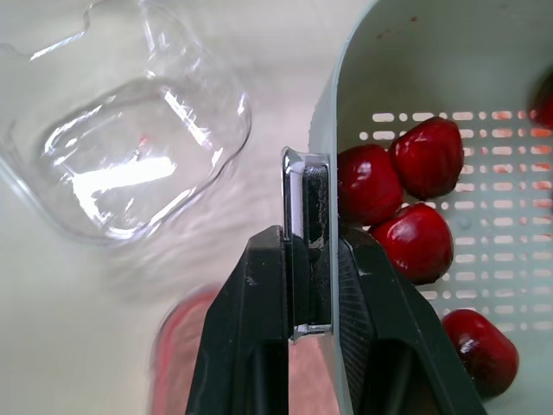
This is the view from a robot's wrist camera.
**Question:** In the actual world, pixel 340,339 is how far from pixel 373,292, in millimetres? No need to be exact.
**Answer:** 15 mm

**Question:** I want the one farther from the camera, pixel 193,215 or pixel 503,354.
[A] pixel 503,354 [B] pixel 193,215
**Answer:** B

**Question:** How far is it from pixel 439,210 over to pixel 505,177?
[A] 10 mm [B] 34 mm [C] 63 mm [D] 19 mm
**Answer:** B

**Question:** Farther one, pixel 340,339 or pixel 439,210?
[A] pixel 439,210 [B] pixel 340,339
**Answer:** A

